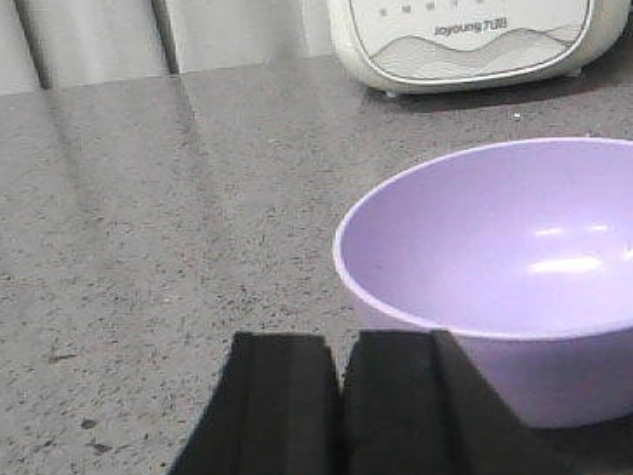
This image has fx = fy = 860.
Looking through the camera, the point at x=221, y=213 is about 48.1 cm away.
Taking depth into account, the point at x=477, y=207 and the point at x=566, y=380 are 10.9 cm apart.
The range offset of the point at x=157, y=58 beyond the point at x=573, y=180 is 45.4 cm.
